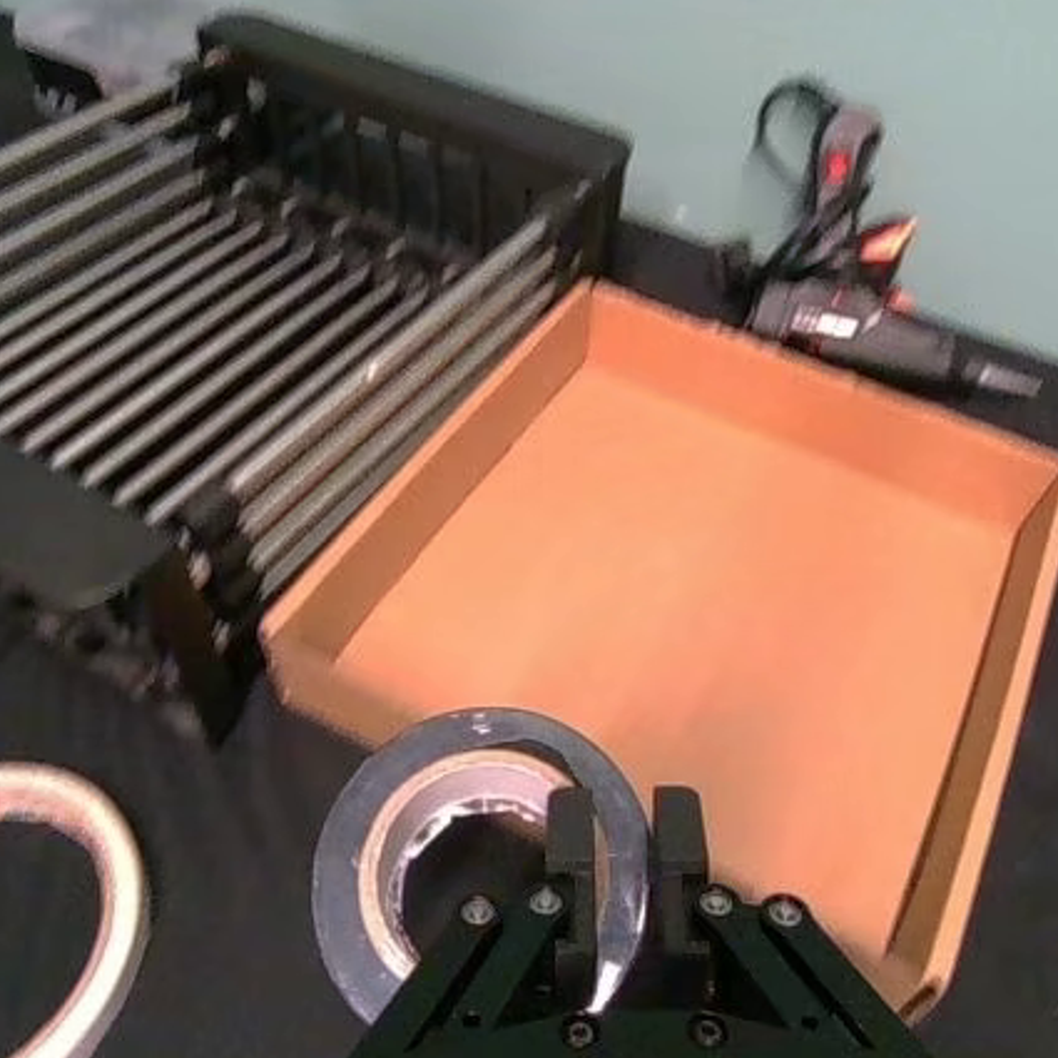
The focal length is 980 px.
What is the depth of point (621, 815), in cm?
18.2
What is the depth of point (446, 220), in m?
0.438
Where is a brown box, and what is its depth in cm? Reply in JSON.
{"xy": [758, 566], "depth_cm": 35.5}
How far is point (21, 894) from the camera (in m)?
0.263
